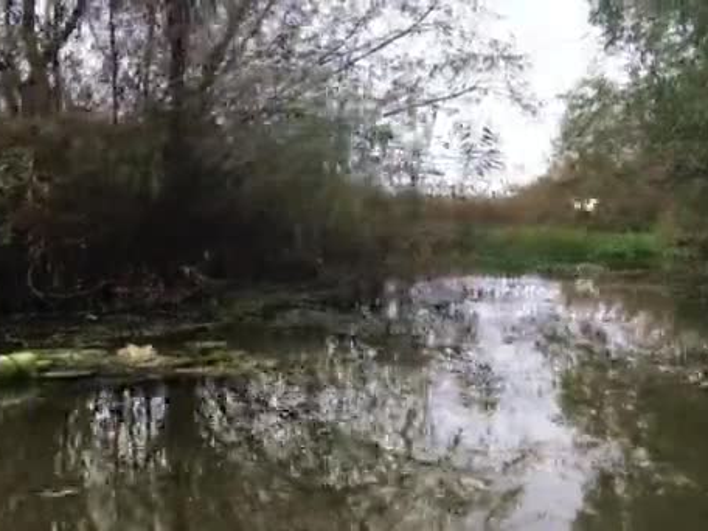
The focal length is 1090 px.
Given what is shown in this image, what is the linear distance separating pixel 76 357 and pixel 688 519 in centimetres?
536

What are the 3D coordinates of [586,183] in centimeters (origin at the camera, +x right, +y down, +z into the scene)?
(412, -145, 1914)

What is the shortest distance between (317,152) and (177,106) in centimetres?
174

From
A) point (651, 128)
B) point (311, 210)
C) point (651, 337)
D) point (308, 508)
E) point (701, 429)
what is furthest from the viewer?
point (651, 128)

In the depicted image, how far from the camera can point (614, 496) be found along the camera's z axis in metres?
5.12

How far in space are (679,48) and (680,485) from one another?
10.7 metres

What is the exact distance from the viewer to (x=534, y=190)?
1991cm

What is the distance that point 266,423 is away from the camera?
267 inches

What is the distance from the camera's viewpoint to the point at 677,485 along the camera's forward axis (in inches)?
209

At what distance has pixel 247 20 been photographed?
12.1m

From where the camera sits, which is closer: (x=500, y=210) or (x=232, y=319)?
(x=232, y=319)

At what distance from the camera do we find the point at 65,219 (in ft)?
36.1

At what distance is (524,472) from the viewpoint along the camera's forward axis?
5.57 meters

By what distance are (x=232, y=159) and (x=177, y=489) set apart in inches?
279

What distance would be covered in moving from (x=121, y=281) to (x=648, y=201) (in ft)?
32.5

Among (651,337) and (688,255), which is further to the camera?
(688,255)

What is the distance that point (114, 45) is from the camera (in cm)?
1150

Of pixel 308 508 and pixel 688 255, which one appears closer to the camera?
pixel 308 508

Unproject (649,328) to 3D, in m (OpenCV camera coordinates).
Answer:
(3.06, 0.65, 11.13)

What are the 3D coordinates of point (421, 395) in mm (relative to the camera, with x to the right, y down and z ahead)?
(475, 912, 7631)

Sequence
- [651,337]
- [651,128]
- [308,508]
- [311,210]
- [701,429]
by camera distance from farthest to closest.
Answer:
[651,128] → [311,210] → [651,337] → [701,429] → [308,508]

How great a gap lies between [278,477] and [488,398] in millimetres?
2283

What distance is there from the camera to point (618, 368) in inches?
338
